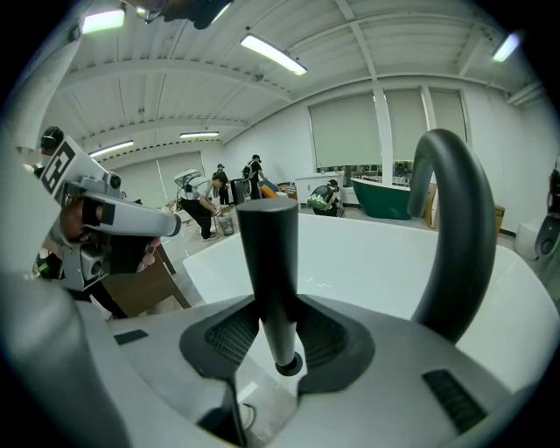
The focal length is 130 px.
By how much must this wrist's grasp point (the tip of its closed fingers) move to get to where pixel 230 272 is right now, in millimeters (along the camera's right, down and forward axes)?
(-180, 107, 353)

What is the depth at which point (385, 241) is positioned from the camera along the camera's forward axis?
0.529 metres

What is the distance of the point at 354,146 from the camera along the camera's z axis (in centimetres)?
234.4

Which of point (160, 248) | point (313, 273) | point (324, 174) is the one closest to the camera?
point (313, 273)

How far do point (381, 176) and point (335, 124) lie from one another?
1.496 metres

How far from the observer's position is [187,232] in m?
2.850

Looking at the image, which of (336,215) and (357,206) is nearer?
(336,215)

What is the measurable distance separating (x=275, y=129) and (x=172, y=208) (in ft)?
14.519

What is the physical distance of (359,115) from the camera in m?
1.981

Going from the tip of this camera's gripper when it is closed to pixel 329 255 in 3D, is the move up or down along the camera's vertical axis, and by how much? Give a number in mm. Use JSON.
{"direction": "down", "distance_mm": 99}

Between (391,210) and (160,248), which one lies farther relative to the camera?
(391,210)

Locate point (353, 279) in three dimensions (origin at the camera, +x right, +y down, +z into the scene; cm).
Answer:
(39.1, 27.1, 63.7)

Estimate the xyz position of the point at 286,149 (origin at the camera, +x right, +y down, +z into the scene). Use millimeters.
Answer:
(144, -2172, 3277)

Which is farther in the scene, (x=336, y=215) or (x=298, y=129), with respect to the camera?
(x=298, y=129)

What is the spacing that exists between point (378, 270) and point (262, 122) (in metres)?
4.518

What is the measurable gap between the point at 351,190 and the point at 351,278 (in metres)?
2.564

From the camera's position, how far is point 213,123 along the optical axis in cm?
281.9

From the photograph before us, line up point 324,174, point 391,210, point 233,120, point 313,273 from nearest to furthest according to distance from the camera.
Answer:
point 313,273 < point 391,210 < point 324,174 < point 233,120

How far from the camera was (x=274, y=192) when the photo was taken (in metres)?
2.108

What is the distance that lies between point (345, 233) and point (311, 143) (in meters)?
3.026

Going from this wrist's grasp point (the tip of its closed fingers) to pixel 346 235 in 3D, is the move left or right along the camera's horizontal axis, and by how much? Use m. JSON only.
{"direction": "right", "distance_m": 0.350}

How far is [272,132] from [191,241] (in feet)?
11.503

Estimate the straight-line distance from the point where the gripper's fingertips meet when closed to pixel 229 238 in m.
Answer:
0.581

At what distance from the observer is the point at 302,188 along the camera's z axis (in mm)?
2907

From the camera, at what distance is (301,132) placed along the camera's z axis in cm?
283.9

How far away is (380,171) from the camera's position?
2.241 m

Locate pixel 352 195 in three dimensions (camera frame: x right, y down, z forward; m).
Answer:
(1.558, -0.739, 2.667)
